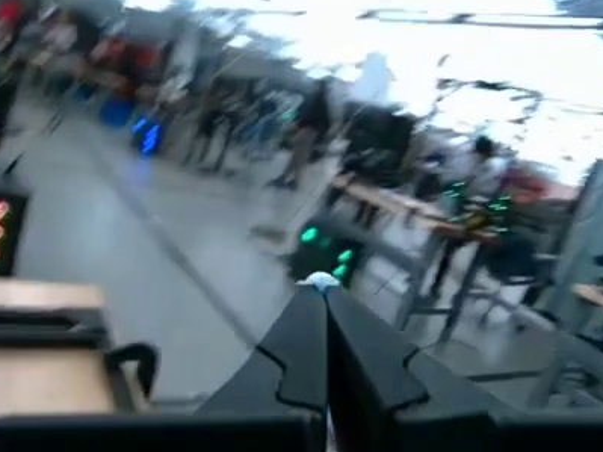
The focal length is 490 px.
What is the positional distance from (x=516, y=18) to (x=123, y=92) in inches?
169.16

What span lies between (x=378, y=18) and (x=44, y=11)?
11.715ft

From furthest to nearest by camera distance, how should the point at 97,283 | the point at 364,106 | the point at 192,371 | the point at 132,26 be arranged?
the point at 132,26 → the point at 364,106 → the point at 97,283 → the point at 192,371

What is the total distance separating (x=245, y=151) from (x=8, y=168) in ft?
11.574

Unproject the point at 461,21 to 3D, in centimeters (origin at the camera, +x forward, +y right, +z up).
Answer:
(441.9, 143.2, 182.9)

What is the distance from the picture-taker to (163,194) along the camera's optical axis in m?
5.080

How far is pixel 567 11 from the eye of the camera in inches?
155.24

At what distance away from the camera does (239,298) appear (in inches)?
124.92

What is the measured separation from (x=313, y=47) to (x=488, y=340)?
11.661 feet

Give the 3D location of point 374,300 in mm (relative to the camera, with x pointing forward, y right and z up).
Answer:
(3764, 549, -564)

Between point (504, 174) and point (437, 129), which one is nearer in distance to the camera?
point (504, 174)

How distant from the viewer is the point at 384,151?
13.879ft

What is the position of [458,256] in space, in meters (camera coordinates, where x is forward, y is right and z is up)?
(3.647, 1.152, -0.222)

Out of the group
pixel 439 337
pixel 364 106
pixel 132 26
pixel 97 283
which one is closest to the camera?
pixel 97 283

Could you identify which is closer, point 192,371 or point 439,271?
point 192,371

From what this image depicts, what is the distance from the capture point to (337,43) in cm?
532.0

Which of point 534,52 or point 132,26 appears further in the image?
point 132,26

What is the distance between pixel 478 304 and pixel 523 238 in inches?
27.68

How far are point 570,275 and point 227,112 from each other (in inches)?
157.53

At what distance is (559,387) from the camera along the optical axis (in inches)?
108.87

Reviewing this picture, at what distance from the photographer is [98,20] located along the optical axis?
548.5cm

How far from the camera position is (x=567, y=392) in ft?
9.098

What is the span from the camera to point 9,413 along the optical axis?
489mm
